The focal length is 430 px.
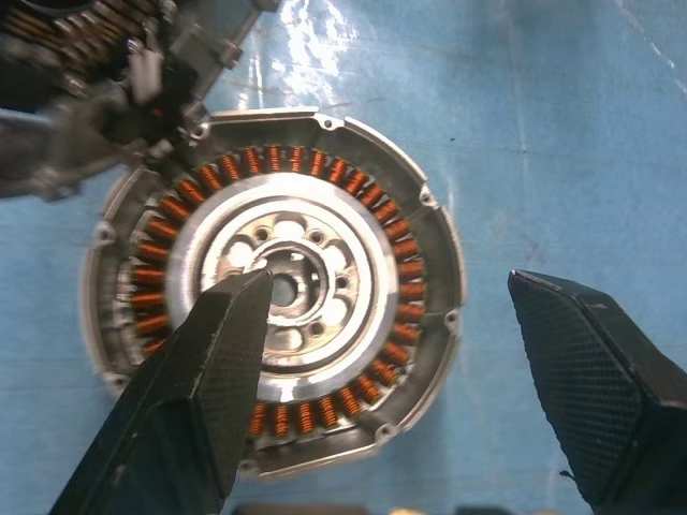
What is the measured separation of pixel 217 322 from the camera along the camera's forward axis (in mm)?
73

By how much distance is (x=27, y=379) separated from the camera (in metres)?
0.113

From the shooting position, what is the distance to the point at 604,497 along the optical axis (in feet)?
0.222

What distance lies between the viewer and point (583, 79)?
6.83 inches

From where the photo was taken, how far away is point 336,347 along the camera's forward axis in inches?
4.63

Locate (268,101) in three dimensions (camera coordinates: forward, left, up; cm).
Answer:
(14.5, 2.7, 5.4)

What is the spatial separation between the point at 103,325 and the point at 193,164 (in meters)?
0.048

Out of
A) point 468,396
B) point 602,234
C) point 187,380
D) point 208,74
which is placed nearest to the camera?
point 187,380

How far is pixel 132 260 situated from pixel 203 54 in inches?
2.13

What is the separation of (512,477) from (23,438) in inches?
5.77

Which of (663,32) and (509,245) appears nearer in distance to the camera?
(509,245)

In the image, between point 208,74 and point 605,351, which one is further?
point 208,74

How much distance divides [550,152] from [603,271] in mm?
50

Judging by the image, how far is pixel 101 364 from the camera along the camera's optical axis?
0.335 ft

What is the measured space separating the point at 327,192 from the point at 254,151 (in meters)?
0.024

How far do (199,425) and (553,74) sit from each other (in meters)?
0.181

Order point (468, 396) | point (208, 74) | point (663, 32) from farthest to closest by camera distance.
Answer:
1. point (663, 32)
2. point (468, 396)
3. point (208, 74)

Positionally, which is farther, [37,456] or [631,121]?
[631,121]

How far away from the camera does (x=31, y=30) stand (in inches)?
2.90

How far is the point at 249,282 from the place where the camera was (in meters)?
0.096

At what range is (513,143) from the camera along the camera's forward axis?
0.161 metres

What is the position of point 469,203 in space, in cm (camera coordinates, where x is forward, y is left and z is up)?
(15.3, -4.4, 2.0)

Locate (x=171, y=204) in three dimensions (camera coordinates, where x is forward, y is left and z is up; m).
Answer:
(0.114, 0.048, 0.015)
